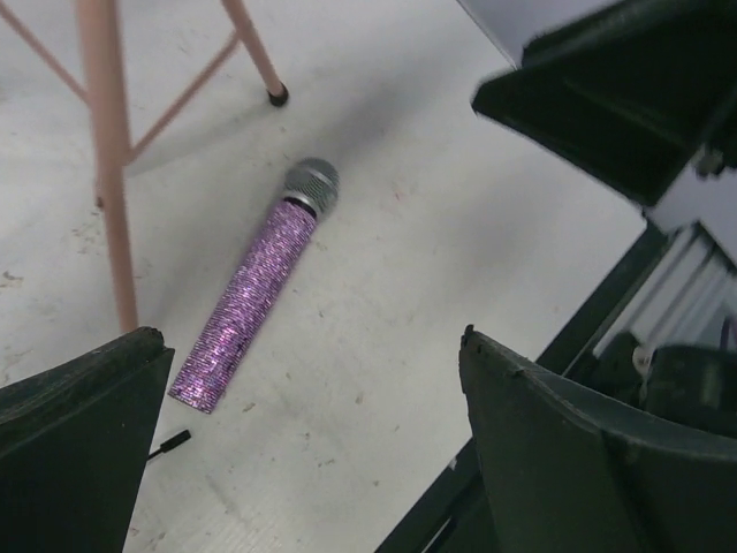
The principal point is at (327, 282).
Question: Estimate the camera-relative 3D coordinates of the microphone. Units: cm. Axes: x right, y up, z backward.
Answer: (-1.7, 7.0, -42.8)

